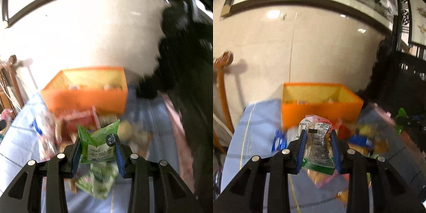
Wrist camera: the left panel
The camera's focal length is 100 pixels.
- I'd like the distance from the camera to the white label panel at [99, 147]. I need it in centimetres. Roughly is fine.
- About 10 centimetres from the camera.
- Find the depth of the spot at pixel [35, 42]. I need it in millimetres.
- That's 385 millimetres.
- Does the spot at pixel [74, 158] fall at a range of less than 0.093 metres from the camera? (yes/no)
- yes
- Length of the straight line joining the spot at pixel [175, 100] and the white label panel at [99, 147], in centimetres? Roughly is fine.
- I get 41 centimetres.
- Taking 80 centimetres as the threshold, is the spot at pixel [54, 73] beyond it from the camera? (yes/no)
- no
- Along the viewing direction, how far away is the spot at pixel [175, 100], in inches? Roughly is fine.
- Approximately 14 inches.
